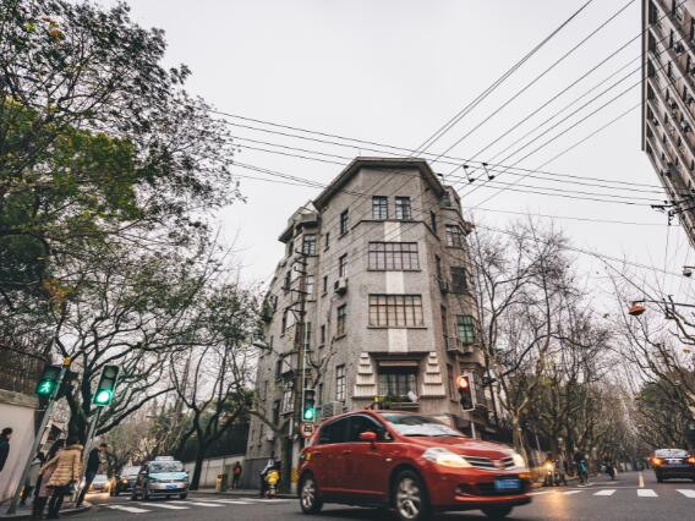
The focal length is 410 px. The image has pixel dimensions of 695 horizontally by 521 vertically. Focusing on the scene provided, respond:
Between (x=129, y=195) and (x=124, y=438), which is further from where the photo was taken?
(x=124, y=438)

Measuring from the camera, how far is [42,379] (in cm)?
928

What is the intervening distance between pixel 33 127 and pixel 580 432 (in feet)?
146

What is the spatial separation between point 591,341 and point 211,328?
24.1 metres

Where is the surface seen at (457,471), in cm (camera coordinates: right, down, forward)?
(138, 265, 514)

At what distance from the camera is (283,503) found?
37.2 ft

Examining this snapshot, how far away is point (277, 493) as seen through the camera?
18.0 meters

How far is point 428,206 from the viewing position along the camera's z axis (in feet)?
90.5

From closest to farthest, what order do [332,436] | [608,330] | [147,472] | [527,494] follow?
1. [527,494]
2. [332,436]
3. [147,472]
4. [608,330]

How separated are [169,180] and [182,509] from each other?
8.35 metres

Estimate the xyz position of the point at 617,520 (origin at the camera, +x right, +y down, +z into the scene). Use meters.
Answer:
(3.41, 3.28, 5.11)

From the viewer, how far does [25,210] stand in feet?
37.5

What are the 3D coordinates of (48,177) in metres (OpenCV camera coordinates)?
(-8.16, -2.26, 11.45)

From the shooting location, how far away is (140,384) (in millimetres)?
27279

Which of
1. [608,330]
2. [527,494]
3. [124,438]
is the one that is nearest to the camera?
[527,494]

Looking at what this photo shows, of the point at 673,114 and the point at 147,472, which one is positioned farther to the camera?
the point at 673,114

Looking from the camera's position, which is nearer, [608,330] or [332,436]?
[332,436]

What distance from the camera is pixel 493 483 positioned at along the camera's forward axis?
514 centimetres

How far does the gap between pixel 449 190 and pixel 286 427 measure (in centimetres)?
1982

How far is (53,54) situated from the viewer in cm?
871

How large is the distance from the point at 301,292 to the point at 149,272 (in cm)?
688

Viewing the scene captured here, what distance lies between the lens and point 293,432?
18908 mm

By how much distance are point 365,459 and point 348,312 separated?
1775 cm
